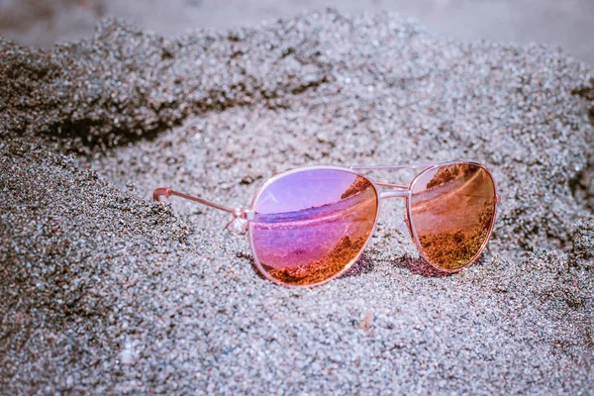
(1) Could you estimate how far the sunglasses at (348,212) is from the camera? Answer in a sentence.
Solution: Relative to the camera, the sunglasses at (348,212) sits at a depth of 0.26 meters.
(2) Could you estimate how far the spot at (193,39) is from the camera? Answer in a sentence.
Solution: Relative to the camera, the spot at (193,39) sits at a depth of 0.34 meters.
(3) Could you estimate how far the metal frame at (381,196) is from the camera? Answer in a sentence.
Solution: Relative to the camera, the metal frame at (381,196) sits at a depth of 0.26 meters.
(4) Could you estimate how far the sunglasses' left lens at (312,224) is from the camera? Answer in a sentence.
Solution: Relative to the camera, the sunglasses' left lens at (312,224) sits at a depth of 0.25 meters.
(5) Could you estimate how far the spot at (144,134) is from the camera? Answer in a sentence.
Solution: Relative to the camera, the spot at (144,134) sits at a depth of 0.32 meters.
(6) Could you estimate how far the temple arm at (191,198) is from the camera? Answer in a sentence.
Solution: Relative to the camera, the temple arm at (191,198) sits at a depth of 0.25 meters.
